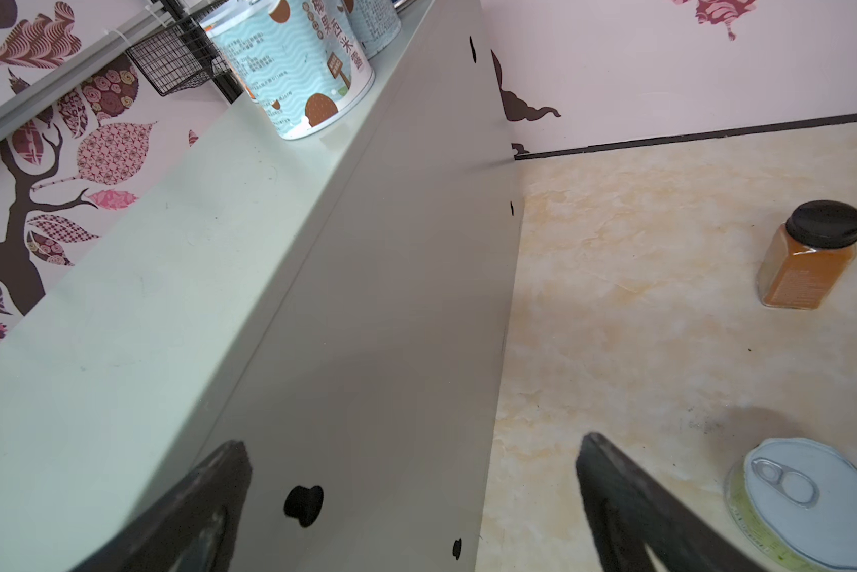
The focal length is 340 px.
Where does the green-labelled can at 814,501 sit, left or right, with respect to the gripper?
Right

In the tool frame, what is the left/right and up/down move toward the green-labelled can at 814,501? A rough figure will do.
11 inches right, then 6 inches down

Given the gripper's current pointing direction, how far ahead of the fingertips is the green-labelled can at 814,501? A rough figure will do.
3 inches

